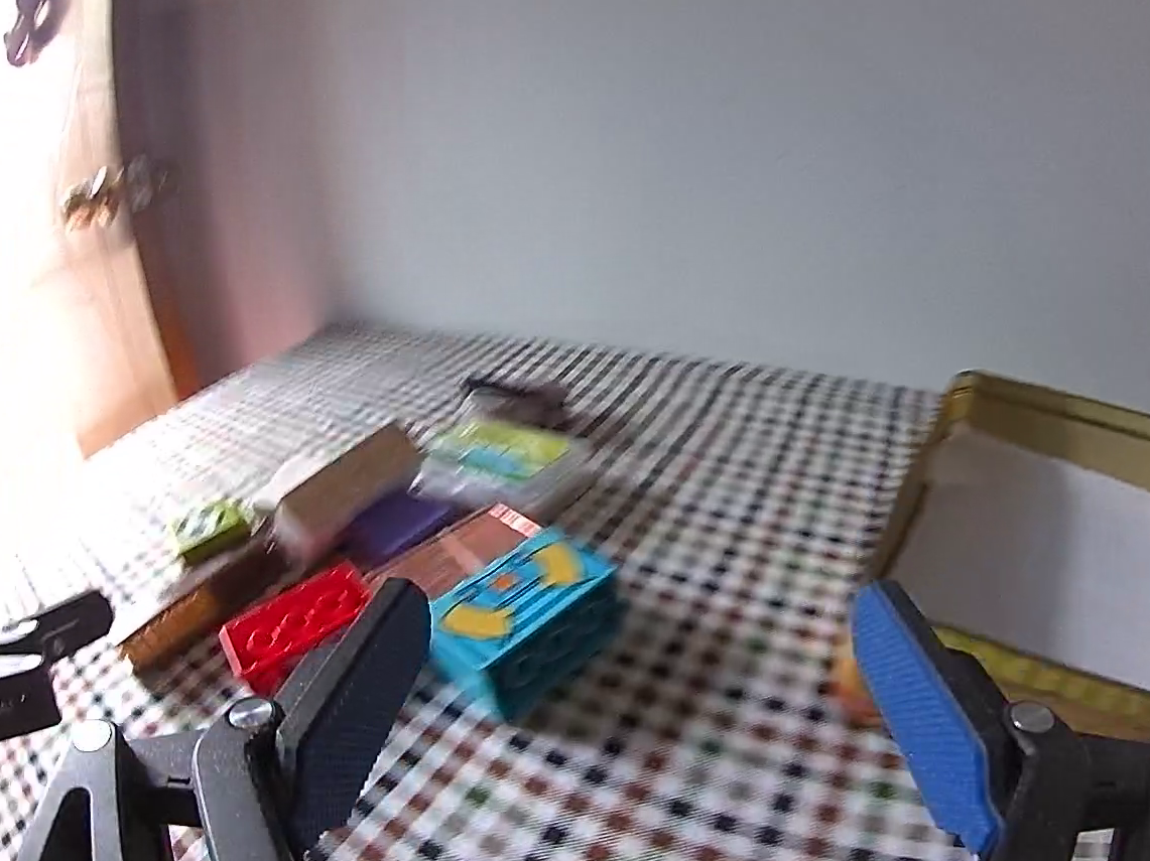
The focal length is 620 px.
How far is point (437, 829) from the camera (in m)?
0.172
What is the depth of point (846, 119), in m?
0.363
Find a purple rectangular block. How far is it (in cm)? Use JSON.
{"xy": [398, 522], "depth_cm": 29.3}
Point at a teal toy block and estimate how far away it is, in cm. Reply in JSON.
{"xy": [543, 607], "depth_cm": 22.3}
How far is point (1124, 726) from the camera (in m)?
0.134
